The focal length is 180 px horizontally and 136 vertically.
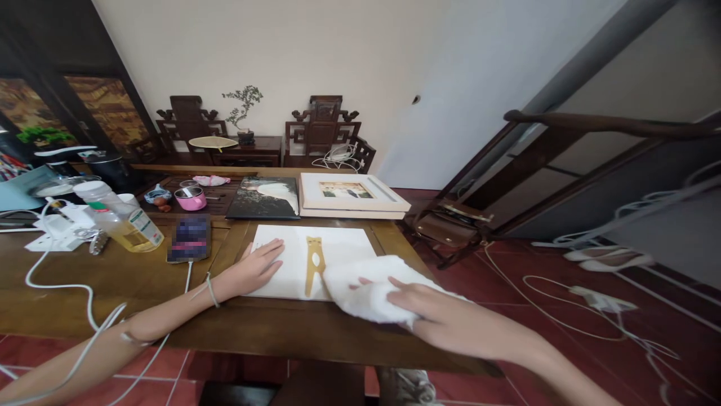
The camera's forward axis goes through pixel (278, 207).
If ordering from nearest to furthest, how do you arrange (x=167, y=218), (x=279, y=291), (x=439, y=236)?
(x=279, y=291) → (x=167, y=218) → (x=439, y=236)

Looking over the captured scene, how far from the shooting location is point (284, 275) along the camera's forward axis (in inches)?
12.85

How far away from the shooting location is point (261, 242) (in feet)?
1.32

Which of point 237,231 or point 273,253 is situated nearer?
point 273,253

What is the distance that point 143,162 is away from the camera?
1.33 meters

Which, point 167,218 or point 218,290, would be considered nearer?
point 218,290

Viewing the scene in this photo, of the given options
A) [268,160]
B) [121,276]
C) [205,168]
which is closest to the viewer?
[121,276]

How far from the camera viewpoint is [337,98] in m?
1.21

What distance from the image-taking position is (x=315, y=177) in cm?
63.1

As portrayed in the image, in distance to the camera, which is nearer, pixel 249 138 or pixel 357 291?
pixel 357 291

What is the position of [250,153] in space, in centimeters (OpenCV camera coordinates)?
(-19.0, -48.4, 122.7)

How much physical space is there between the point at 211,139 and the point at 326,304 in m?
1.30

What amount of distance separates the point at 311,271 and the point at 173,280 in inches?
10.06

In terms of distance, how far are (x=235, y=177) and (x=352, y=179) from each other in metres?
0.48

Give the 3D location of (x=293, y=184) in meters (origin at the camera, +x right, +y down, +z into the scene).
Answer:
(0.055, -0.106, 0.636)

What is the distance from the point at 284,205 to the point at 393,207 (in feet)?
0.92

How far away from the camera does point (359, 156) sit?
4.197ft

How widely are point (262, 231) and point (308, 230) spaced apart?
110mm

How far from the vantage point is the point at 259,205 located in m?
0.52

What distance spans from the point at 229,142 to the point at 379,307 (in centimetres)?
134.0

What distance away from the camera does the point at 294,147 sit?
4.831 feet

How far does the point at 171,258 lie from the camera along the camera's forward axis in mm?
348

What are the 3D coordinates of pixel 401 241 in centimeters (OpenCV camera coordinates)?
(28.6, 10.4, 41.8)
